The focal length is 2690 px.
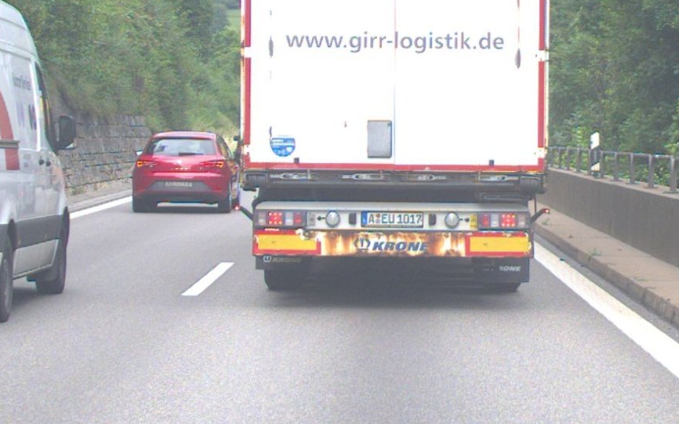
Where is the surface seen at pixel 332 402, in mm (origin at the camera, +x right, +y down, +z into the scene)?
(-37, 1053, 14978)

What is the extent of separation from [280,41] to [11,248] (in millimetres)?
3169

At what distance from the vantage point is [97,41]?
61.5 m

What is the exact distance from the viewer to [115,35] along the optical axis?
62463mm

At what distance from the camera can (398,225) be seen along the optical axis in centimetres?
2182

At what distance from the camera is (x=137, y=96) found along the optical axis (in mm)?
66738

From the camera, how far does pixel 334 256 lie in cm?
2166

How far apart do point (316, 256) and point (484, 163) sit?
61.0 inches

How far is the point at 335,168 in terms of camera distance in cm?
2147

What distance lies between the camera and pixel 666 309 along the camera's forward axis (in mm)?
22686

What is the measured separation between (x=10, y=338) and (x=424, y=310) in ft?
14.3

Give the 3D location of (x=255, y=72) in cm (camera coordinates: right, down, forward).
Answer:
(-67, -110, 2129)

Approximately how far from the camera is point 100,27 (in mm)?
61844

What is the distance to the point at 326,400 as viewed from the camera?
49.3 feet

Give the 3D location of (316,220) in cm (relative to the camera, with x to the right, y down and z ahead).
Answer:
(-19, 7, 2178)
